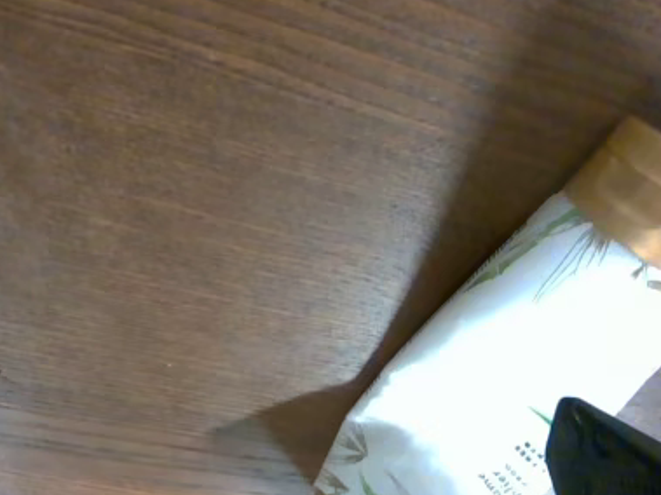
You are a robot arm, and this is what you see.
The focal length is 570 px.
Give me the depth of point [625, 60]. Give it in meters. 0.171 m or so.
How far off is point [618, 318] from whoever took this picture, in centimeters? The camera is 15.7 cm from point [618, 318].
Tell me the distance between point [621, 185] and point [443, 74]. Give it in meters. It comes to 0.056 m.
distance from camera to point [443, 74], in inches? About 6.5 in from the camera.
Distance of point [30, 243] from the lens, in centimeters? Approximately 17.4 cm.
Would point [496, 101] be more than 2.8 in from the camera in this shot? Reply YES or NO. YES
